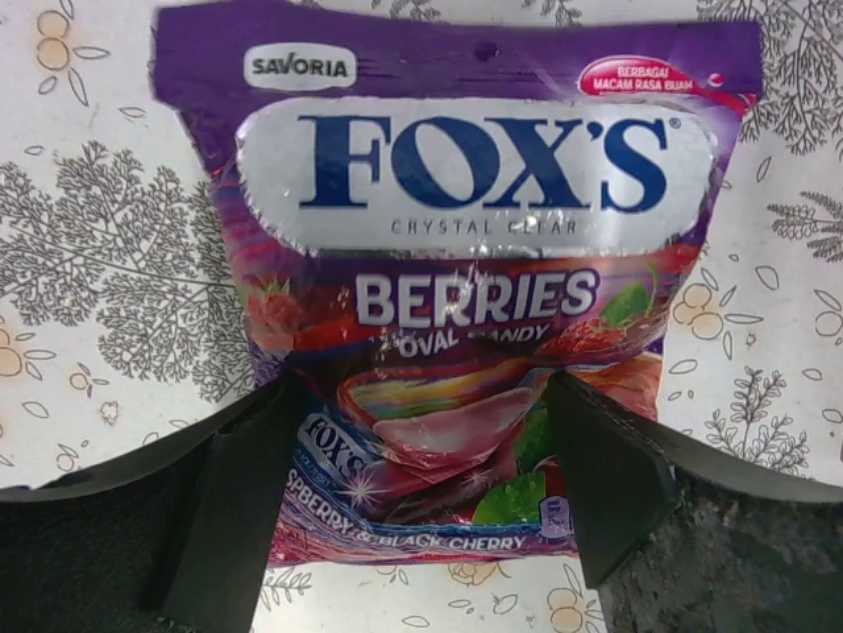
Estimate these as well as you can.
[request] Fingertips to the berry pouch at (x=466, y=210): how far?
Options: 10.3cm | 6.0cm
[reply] 6.0cm
